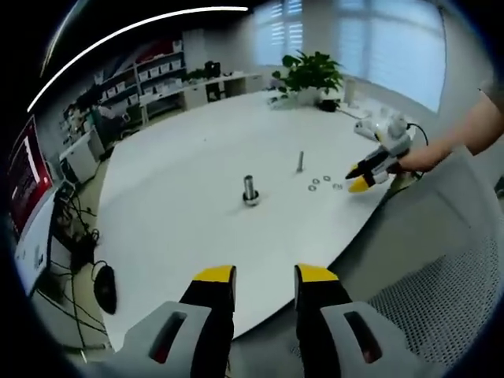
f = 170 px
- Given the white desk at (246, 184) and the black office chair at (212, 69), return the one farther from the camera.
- The black office chair
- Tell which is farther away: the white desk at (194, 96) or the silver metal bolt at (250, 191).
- The white desk
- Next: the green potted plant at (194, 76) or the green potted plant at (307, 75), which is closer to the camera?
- The green potted plant at (307, 75)
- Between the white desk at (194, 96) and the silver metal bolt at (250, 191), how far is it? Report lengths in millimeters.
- Roughly 2861 millimeters
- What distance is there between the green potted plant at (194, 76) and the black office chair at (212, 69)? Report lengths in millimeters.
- Roughly 551 millimeters
